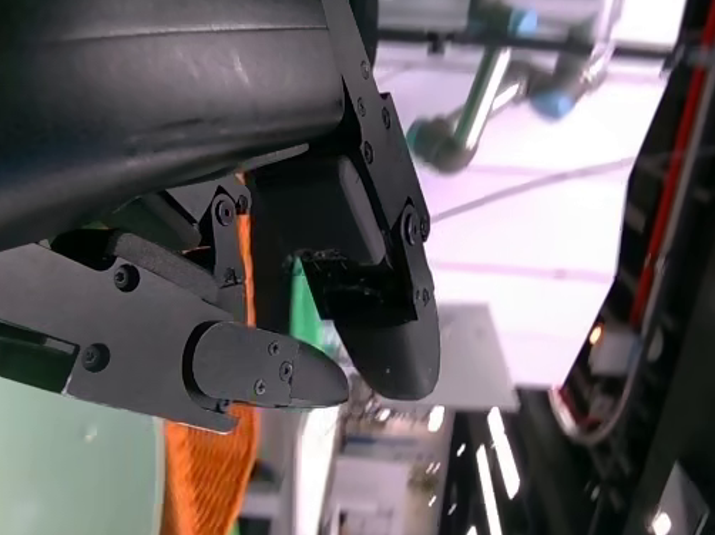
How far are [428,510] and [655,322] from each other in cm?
280.2

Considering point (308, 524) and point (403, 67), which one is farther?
point (403, 67)

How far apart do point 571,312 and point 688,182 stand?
2300 mm

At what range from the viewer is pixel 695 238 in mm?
4095

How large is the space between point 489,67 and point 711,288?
3.277 m

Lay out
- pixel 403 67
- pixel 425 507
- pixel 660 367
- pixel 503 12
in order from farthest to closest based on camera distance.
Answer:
pixel 425 507, pixel 660 367, pixel 403 67, pixel 503 12

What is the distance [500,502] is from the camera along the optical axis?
18.520ft

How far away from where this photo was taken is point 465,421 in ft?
18.329

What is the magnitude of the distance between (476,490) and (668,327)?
2.499m

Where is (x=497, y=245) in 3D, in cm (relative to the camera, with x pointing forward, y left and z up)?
(209.2, -52.6, 8.2)

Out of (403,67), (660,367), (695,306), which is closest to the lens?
(403,67)

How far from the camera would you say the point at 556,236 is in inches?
82.14

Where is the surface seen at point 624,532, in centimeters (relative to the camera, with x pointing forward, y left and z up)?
(455.1, -222.8, -221.7)

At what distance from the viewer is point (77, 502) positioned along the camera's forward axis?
26.5cm

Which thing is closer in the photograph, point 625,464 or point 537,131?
point 537,131

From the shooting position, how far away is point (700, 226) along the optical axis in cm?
405.7

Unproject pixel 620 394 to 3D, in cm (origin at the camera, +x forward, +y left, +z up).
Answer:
(497.0, -237.2, -115.1)

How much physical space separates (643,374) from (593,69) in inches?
151.42

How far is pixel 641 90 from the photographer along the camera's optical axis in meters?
1.841

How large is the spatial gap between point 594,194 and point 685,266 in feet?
8.933

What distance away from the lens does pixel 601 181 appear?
2.043 metres

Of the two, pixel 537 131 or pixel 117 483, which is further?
pixel 537 131

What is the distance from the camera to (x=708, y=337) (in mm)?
3769
